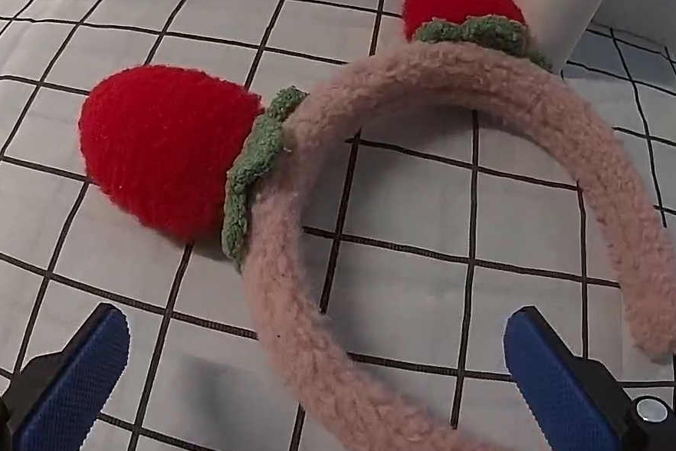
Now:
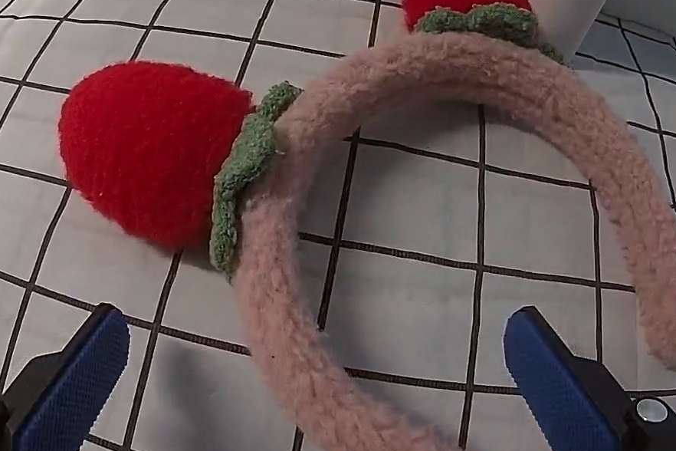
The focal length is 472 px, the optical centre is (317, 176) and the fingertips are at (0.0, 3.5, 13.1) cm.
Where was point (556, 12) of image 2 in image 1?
[548, 24]
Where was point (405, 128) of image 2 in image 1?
[403, 131]
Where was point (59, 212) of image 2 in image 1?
[77, 206]
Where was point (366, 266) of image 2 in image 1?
[365, 260]
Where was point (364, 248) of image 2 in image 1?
[364, 242]
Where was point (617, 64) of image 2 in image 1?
[608, 72]
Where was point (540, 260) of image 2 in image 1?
[530, 256]
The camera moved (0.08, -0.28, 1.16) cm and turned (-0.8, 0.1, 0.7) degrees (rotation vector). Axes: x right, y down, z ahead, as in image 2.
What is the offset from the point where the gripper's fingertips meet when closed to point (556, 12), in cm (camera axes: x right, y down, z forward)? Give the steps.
Same point in image 1: (548, 24)
Lens distortion: too large to triangulate
Depth ≈ 17.0 cm
Right of the camera ≈ 9.9 cm
Down from the camera ≈ -6.8 cm
Offset = (right, down, depth) − fingertips = (9.9, -6.8, 17.0) − (0.0, 3.5, 13.1) = (9.9, -10.3, 3.9) cm
Between the fingers? no
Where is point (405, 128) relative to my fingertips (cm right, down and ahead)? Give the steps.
Same point in image 1: (403, 131)
Lens distortion: small
Corrected for the turn = (403, 131) rotated by (0.8, -0.1, -0.7) degrees = (402, 123)
Shift in y = 123 − 128 = -5 px, too small to triangulate
Depth ≈ 17.1 cm
Right of the camera = (x − centre x) × depth ÷ focal length = (405 − 317) × 17.1 ÷ 472 = 3.2 cm
Down from the camera = (y − centre y) × depth ÷ focal length = (128 − 176) × 17.1 ÷ 472 = -1.7 cm
Offset = (right, down, depth) − fingertips = (3.2, -1.7, 17.1) − (0.0, 3.5, 13.1) = (3.2, -5.2, 4.0) cm
Between the fingers? no
